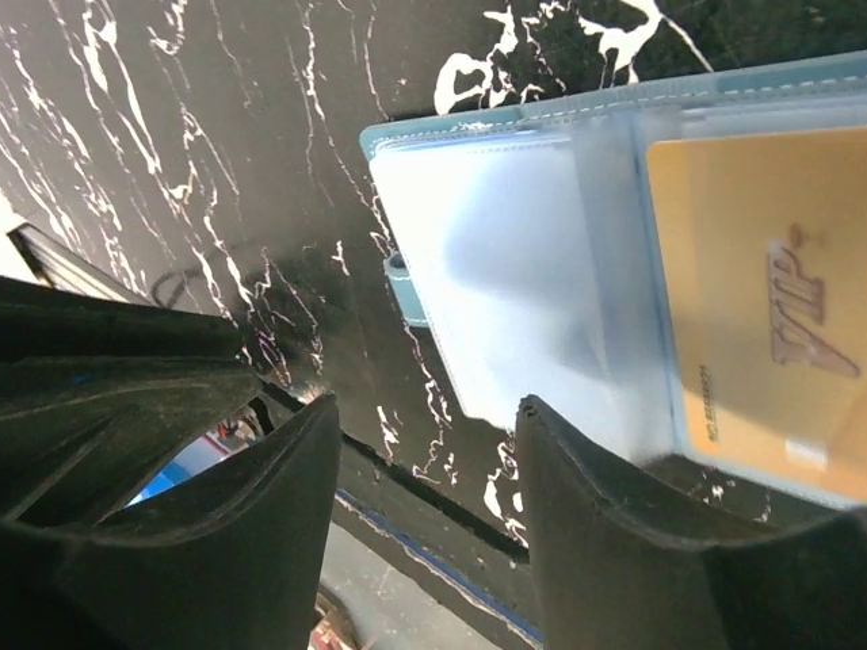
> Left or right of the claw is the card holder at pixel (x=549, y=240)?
right
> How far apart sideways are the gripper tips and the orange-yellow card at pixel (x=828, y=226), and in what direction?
7.1 cm to the right
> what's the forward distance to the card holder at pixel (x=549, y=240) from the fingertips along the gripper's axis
roughly 2.9 cm
